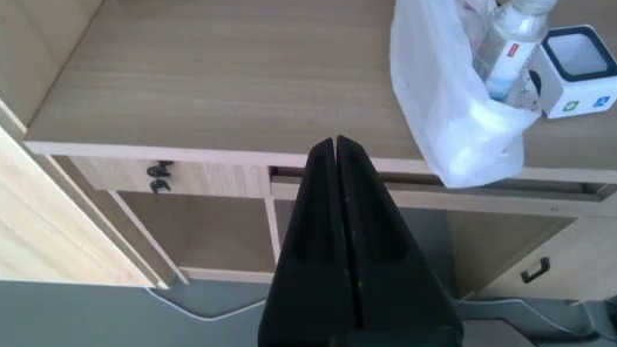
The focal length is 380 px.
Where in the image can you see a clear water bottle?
(514,32)

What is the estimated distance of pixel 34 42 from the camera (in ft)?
1.671

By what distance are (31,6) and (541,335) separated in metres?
1.294

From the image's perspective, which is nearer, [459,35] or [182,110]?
[459,35]

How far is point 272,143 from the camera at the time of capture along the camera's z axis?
0.495 meters

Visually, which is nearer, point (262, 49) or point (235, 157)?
point (235, 157)

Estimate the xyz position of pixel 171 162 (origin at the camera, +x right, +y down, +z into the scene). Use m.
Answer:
(-0.191, -0.015, 0.537)

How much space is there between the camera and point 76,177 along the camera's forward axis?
60.8 cm

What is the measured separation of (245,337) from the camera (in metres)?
1.046

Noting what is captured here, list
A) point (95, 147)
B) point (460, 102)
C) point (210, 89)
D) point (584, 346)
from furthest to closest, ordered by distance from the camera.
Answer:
point (584, 346)
point (210, 89)
point (95, 147)
point (460, 102)

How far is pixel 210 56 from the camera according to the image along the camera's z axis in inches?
23.02

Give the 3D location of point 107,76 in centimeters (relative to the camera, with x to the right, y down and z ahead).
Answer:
(-29.3, -14.1, 55.5)

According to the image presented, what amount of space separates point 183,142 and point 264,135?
10.3cm

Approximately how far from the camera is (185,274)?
3.522 feet

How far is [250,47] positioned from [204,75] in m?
0.089

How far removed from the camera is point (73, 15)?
583 millimetres

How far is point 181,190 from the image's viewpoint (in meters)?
0.601

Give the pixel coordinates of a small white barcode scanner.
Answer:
(584, 69)

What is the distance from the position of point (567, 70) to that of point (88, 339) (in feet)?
3.938

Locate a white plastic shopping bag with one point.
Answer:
(449, 79)
